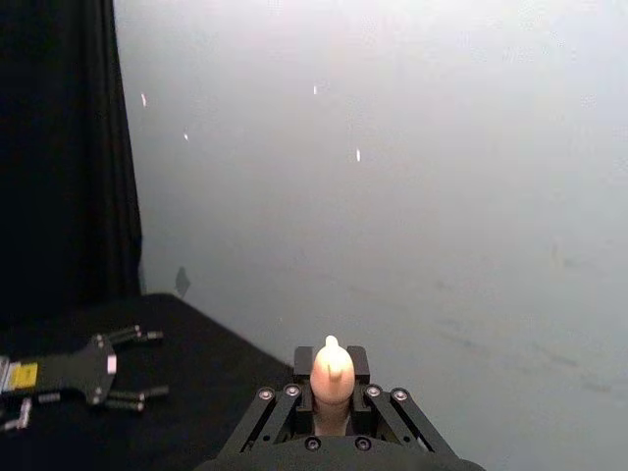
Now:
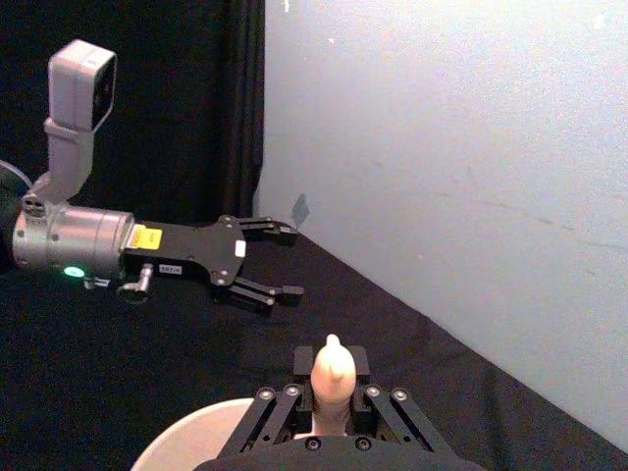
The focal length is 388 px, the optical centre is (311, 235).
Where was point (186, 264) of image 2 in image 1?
[63, 391]
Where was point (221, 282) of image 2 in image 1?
[96, 400]
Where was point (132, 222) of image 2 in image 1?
[8, 362]
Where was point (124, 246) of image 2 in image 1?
[1, 390]
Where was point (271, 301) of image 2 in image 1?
[141, 407]
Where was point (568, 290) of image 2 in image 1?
[375, 339]
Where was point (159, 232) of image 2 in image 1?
[35, 366]
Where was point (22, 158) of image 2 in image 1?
out of view
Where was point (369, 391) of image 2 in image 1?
on the gripper
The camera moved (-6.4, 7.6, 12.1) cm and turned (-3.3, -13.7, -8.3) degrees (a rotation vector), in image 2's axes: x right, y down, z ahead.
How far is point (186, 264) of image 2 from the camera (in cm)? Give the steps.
Same point in image 1: (63, 391)
Lens distortion: small
Corrected for the turn = (63, 391) rotated by (3.3, 13.7, 8.3) degrees = (166, 324)
Disparity in y = 324 - 264 = 60 px
Pixels from centre = 324 - 235 = 89 px
Depth = (focal length * move down - pixels from centre * move ahead) / disparity = (388 * 7.6 - 89 * 12.1) / 60 = (2948.8 - 1076.9) / 60 = 1871.9 / 60 = 31.2 cm
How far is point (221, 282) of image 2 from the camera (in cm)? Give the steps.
Same point in image 1: (96, 400)
Lens distortion: small
Corrected for the turn = (96, 400) rotated by (3.3, 13.7, 8.3) degrees = (191, 337)
Disparity in y = 337 - 282 = 55 px
Pixels from centre = 337 - 235 = 102 px
Depth = (focal length * move down - pixels from centre * move ahead) / disparity = (388 * 7.6 - 102 * 12.1) / 55 = (2948.8 - 1234.2) / 55 = 1714.6 / 55 = 31.2 cm
